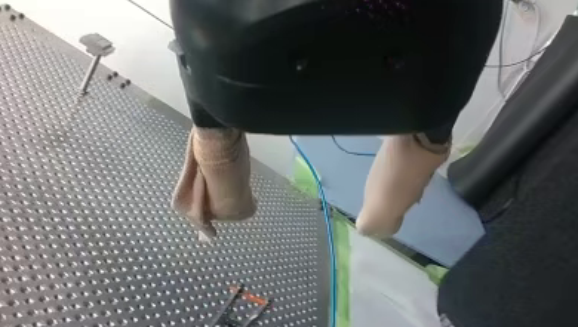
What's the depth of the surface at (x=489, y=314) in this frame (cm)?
92.6 centimeters
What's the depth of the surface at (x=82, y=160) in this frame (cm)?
67.0 centimeters
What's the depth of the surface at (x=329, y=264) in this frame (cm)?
84.3 centimeters
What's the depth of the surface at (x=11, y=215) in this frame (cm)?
51.5 centimeters
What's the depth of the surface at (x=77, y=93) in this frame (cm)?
81.2 centimeters
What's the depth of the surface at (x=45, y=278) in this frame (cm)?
47.4 centimeters
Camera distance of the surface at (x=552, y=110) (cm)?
128.5 centimeters
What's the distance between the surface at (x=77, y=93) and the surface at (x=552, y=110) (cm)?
121.6 centimeters
